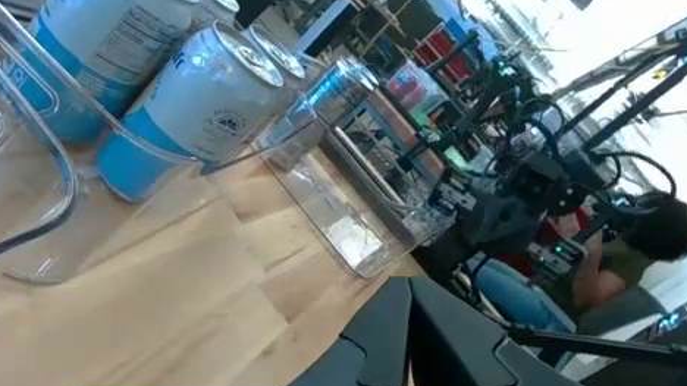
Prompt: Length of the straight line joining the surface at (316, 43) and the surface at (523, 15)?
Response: 241.4 centimeters.

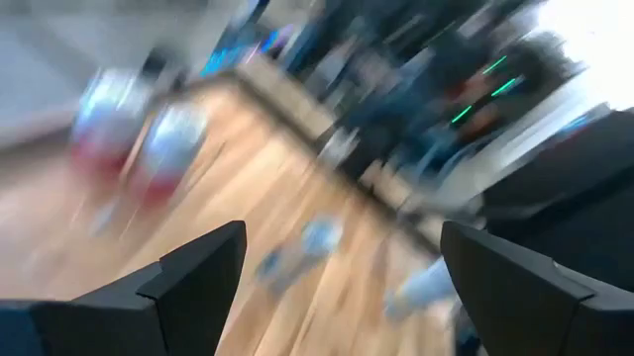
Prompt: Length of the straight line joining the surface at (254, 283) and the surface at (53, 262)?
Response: 23.1 centimeters.

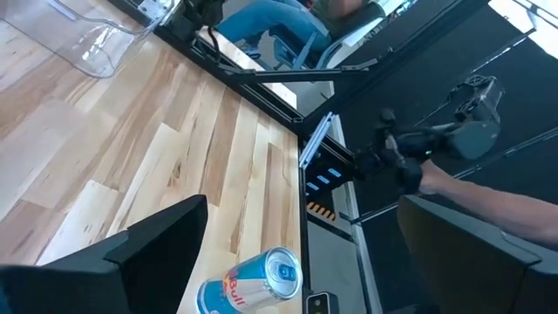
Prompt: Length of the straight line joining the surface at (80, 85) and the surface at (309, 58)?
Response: 191.3 centimeters.

